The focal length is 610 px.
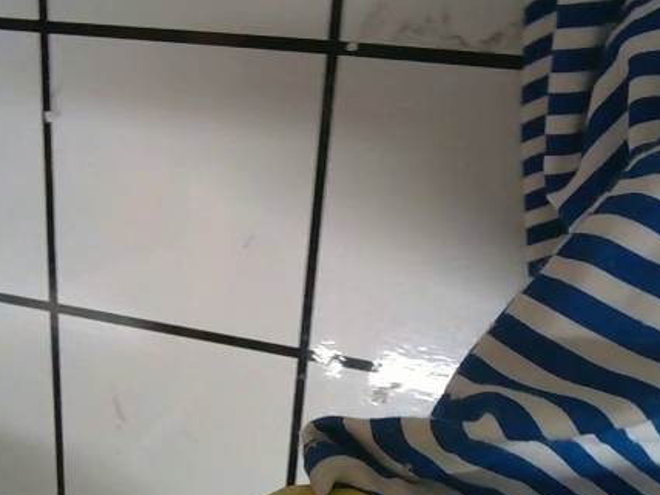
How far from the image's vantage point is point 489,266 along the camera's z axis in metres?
0.191

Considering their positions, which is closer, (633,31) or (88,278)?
(633,31)

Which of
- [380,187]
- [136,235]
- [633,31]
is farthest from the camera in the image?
[136,235]

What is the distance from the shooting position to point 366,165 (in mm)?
193

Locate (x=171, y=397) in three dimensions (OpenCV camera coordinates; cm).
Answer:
(-6.0, 5.7, 22.5)

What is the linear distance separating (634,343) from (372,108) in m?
0.109

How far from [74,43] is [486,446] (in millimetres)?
184

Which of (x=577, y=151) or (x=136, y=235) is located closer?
(x=577, y=151)

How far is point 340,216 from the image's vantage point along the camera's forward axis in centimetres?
19.8

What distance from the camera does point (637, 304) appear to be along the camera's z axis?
0.109 metres

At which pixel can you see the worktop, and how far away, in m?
(173, 202), 0.209 m

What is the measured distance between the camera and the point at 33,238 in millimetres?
224

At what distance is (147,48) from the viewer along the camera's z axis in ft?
0.657

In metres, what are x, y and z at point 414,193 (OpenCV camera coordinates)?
(0.026, -0.016, 0.192)

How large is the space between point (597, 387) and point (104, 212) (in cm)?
17.2

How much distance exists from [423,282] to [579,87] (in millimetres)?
71

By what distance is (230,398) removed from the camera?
0.220 meters

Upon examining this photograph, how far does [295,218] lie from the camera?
201mm
